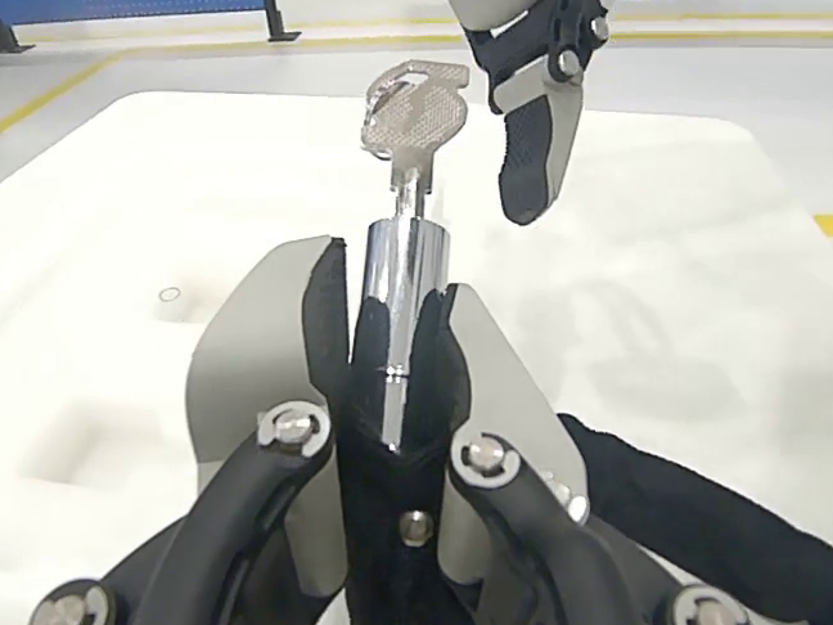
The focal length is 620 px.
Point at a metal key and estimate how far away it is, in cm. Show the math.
Location: (415, 108)
Edges: (363, 129), (447, 141)
Size in the image = √((447 - 363)² + (141 - 129)²) = 85 px
True size ≈ 1.9 cm
Depth = focal length · true size / size in the image = 620 · 1.9 / 85 = 13.9 cm
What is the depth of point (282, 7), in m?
3.079
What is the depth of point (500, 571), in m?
0.081
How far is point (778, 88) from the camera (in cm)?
210.4
